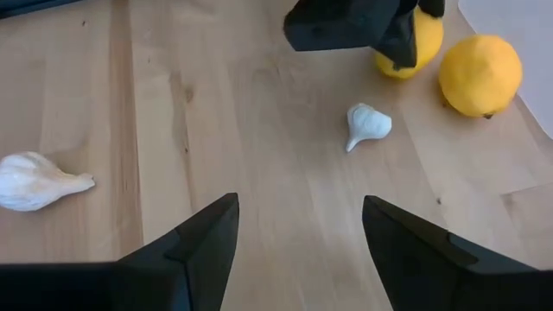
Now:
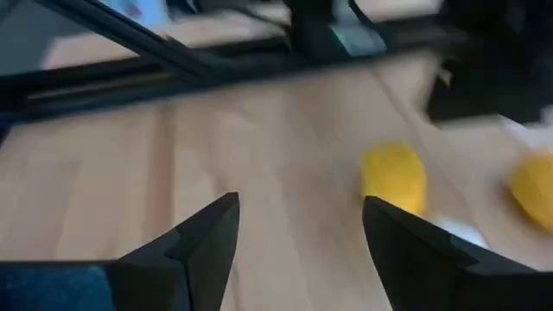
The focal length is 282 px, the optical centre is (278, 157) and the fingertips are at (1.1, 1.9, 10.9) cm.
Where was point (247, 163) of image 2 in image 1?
[202, 59]
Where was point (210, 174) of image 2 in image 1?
[167, 69]
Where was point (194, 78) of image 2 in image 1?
out of view
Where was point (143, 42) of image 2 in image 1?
out of view
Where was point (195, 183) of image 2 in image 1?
[153, 78]
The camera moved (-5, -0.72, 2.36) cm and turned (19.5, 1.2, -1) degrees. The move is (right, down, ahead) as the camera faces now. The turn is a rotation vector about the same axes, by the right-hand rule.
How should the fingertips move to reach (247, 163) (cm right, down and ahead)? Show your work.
Same point in image 1: (202, 59)
Lens distortion: small
With the camera's turn undone = (202, 59) rotated by (-19.5, -1.2, 1) degrees = (201, 157)
Parallax in x = 201 - 247 = -46 px
Pixels from centre = 201 - 278 = -77 px
Depth = (focal length * move right - pixels from centre * move ahead) / parallax = (282 * (-5) - (-77) * 2.36) / (-46) = (-1410 - (-181.72)) / (-46) = -1228.28 / (-46) = 26.7 cm
Right of the camera = (x - centre x) * depth / focal length = (247 - 278) * 26.7 / 282 = -2.9 cm
Down from the camera = (y - centre y) * depth / focal length = (163 - 157) * 26.7 / 282 = 0.6 cm
Offset = (right, down, depth) - fingertips = (-2.9, 0.6, 26.7) - (1.1, 1.9, 10.9) = (-4.0, -1.3, 15.8) cm
Between the fingers? no
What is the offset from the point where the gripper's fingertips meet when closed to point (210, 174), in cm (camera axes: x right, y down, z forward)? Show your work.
Same point in image 1: (167, 69)
Lens distortion: small
With the camera's turn undone = (167, 69) rotated by (-19.5, -1.2, 1) degrees = (166, 166)
Parallax in x = 166 - 210 = -44 px
Pixels from centre = 166 - 278 = -112 px
Depth = (focal length * move right - pixels from centre * move ahead) / parallax = (282 * (-5) - (-112) * 2.36) / (-44) = (-1410 - (-264.32)) / (-44) = -1145.68 / (-44) = 26.0 cm
Right of the camera = (x - centre x) * depth / focal length = (210 - 278) * 26.0 / 282 = -6.3 cm
Down from the camera = (y - centre y) * depth / focal length = (174 - 157) * 26.0 / 282 = 1.6 cm
Offset = (right, down, depth) - fingertips = (-6.3, 1.6, 26.0) - (1.1, 1.9, 10.9) = (-7.4, -0.3, 15.1) cm
Between the fingers? no
